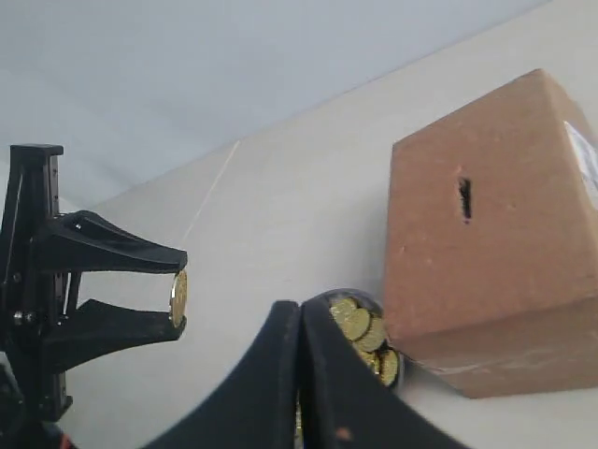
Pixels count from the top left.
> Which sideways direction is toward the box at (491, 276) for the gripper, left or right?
right
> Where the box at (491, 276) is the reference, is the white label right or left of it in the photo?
right
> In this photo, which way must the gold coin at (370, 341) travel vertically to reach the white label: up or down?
up
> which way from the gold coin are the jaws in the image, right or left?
left
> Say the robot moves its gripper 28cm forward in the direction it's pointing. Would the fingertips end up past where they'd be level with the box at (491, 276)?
yes
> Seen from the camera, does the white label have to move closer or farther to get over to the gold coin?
farther
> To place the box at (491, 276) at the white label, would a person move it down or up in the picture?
up
